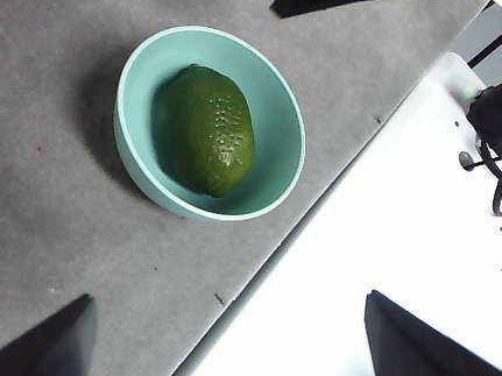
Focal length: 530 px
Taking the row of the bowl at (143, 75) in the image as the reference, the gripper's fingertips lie below it.
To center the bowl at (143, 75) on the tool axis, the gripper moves 5.5 cm to the left and 1.9 cm up.
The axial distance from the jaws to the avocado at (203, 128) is 18.7 cm.
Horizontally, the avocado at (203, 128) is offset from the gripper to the left.
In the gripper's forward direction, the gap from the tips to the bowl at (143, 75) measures 21.6 cm.
